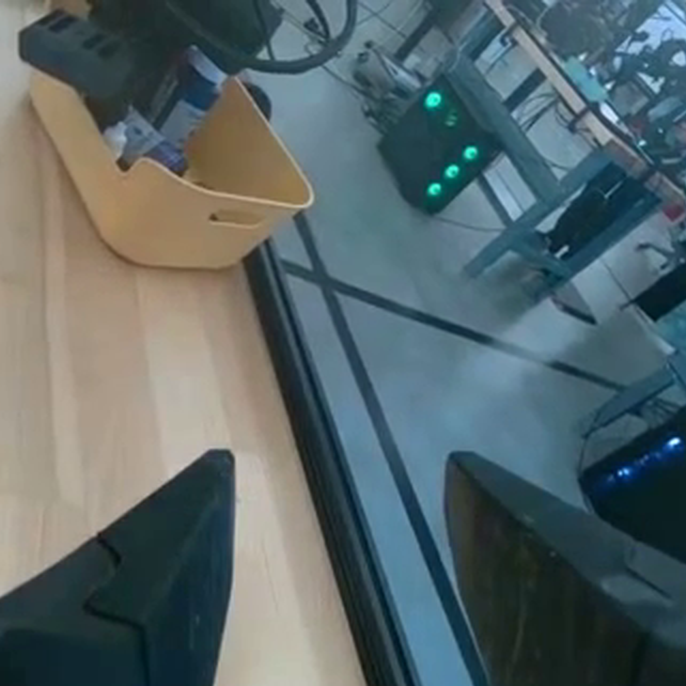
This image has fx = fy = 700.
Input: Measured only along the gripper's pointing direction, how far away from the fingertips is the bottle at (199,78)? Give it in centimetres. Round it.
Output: I'd say 43 centimetres.
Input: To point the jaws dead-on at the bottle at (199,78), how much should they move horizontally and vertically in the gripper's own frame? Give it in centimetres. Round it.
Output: The gripper should go 6 centimetres to the left and 8 centimetres up.
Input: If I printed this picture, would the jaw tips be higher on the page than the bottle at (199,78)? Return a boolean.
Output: False.
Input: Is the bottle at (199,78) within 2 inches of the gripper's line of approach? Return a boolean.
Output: false
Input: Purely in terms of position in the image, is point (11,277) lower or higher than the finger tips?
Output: Point (11,277) is higher in the image.
